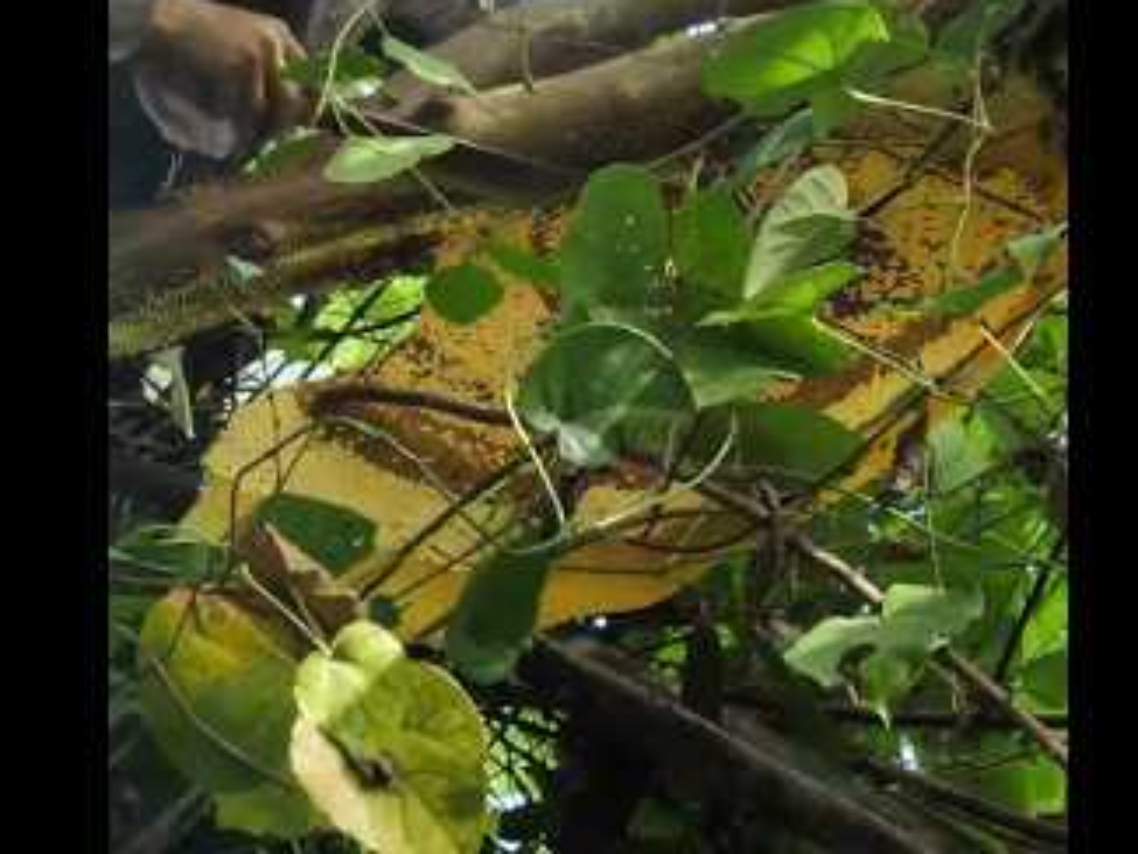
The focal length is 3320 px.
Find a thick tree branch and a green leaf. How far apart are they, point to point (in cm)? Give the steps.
Thick tree branch: at (509, 127), depth ≈ 352.8 cm
Green leaf: at (222, 701), depth ≈ 321.3 cm
Gap in the image plane ≈ 62.7 cm
Depth gap = 352.8 - 321.3 = 31.5 cm
Total distance = sqrt(gap in the image plane^2 + depth gap^2) = sqrt(62.7^2 + 31.5^2) = 70.2 cm
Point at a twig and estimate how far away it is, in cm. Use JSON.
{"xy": [880, 600], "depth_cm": 344.2}
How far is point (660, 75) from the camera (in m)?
3.542
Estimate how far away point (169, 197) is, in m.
3.414
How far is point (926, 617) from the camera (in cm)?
328.1
